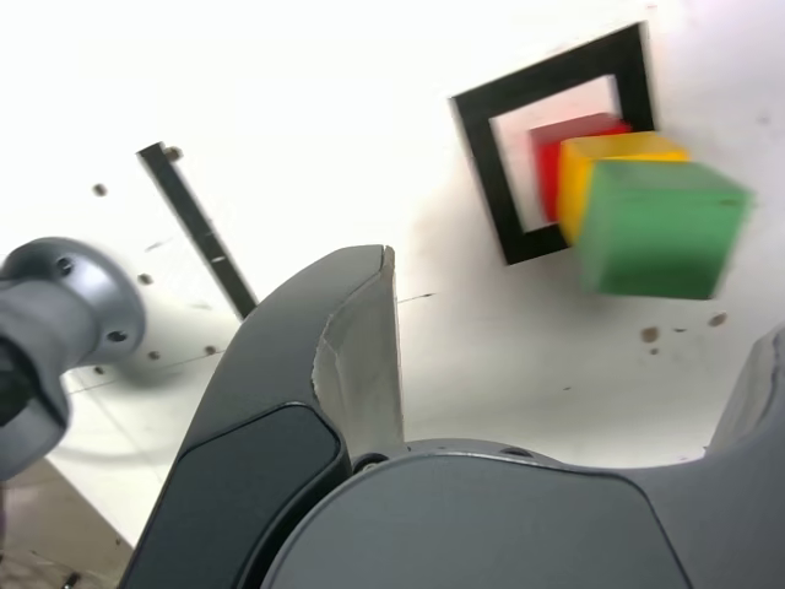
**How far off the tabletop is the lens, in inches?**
The lens's height over the tabletop is 10.9 inches.

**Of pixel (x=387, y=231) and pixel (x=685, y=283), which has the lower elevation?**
Of pixel (x=387, y=231) and pixel (x=685, y=283), pixel (x=387, y=231) is lower.

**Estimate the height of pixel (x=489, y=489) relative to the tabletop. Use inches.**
Relative to the tabletop, the height of pixel (x=489, y=489) is 9.4 inches.

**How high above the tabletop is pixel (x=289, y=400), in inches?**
Pixel (x=289, y=400) is 8.8 inches above the tabletop.

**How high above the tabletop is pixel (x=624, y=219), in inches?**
Relative to the tabletop, the height of pixel (x=624, y=219) is 4.8 inches.

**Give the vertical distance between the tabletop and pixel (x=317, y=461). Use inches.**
Measured up from the tabletop, pixel (x=317, y=461) is at 9.2 inches.

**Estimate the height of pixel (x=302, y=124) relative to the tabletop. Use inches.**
Relative to the tabletop, the height of pixel (x=302, y=124) is 0.0 inches.

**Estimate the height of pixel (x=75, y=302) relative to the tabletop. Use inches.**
Measured up from the tabletop, pixel (x=75, y=302) is at 1.1 inches.

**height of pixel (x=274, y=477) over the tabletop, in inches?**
Relative to the tabletop, the height of pixel (x=274, y=477) is 9.3 inches.

